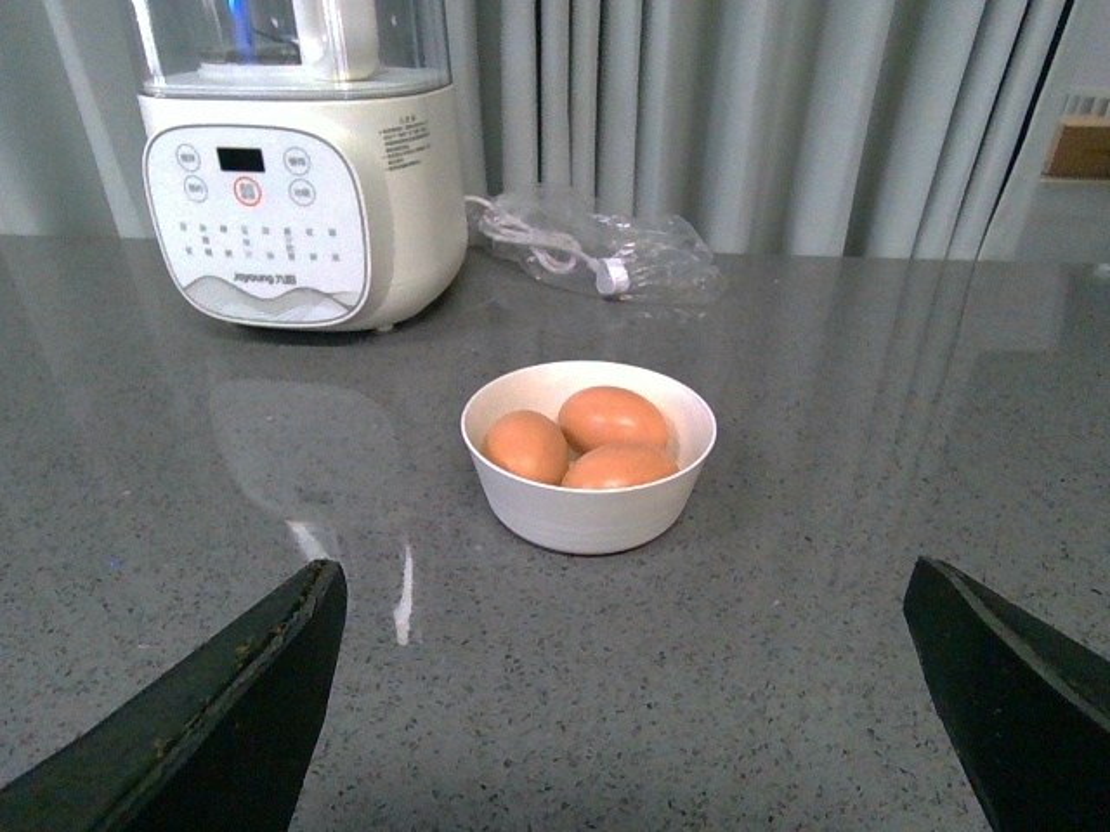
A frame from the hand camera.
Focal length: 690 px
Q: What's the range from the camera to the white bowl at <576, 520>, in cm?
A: Close to 29 cm.
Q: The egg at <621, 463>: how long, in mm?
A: Probably 47 mm.
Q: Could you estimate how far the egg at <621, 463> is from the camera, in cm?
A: Around 30 cm.
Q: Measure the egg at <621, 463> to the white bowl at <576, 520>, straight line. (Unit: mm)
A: About 32 mm apart.
